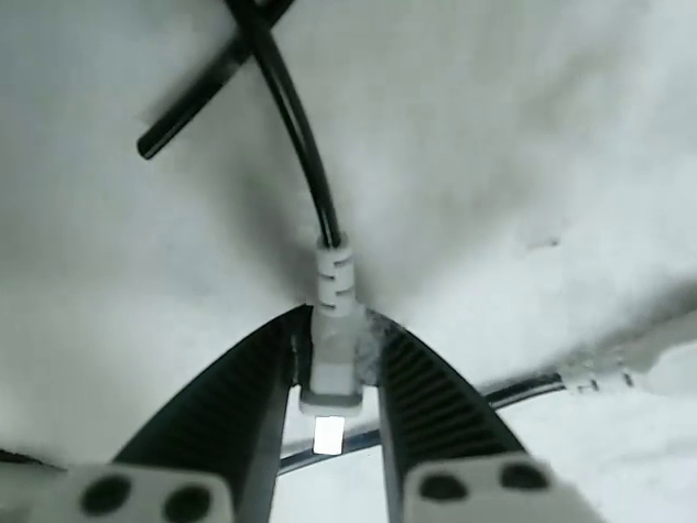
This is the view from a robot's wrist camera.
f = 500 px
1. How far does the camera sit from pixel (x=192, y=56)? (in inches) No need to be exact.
approx. 4 in
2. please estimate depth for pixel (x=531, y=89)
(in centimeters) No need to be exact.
approx. 9 cm
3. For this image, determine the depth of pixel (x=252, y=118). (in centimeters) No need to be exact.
approx. 10 cm
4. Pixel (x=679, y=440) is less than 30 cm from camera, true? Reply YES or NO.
YES
